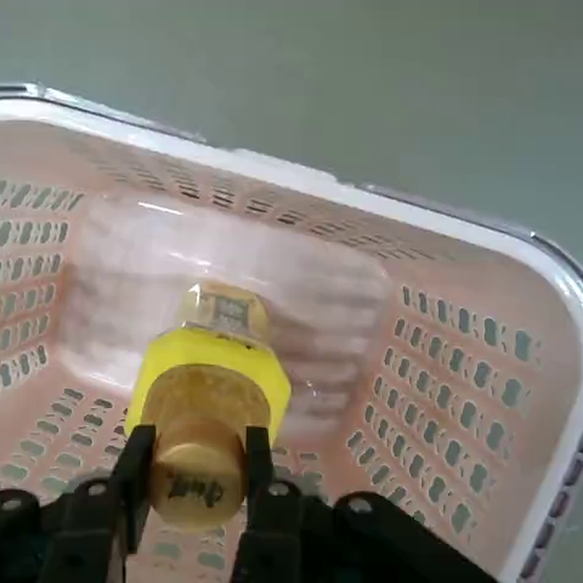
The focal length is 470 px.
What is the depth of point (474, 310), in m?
0.24
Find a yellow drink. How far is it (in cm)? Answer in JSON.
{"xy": [207, 390], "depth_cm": 16.4}
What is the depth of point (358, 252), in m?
0.33
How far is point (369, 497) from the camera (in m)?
0.10
